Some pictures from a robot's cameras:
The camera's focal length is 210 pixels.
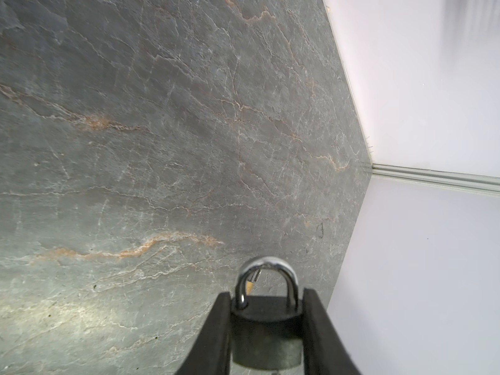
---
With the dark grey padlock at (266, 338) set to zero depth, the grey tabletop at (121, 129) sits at 0.106 m.
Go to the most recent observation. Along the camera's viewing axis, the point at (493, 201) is 0.540 m out.
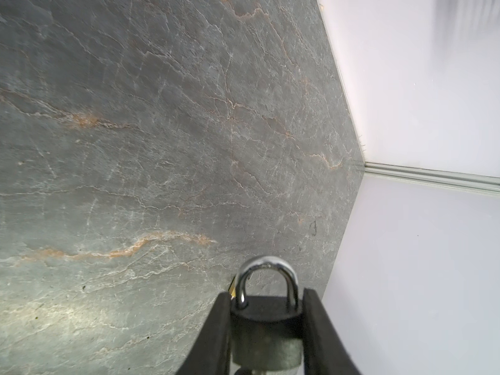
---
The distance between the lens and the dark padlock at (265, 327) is 0.081 m.
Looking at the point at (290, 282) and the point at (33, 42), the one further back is the point at (33, 42).
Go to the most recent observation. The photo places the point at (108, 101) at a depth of 0.179 m.
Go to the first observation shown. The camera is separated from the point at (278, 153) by 0.338 m.
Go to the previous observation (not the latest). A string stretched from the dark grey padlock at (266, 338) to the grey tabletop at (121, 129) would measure 0.186 m.
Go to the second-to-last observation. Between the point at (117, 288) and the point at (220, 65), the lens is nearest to the point at (117, 288).
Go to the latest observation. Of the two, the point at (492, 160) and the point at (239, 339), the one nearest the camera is the point at (239, 339).
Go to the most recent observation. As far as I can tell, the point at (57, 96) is 0.158 m from the camera.
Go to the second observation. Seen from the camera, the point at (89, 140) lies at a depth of 0.176 m.
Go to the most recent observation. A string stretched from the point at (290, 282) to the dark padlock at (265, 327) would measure 0.018 m.
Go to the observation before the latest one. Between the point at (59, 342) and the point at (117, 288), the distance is 0.050 m.
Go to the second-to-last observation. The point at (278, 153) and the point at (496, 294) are 0.634 m apart.
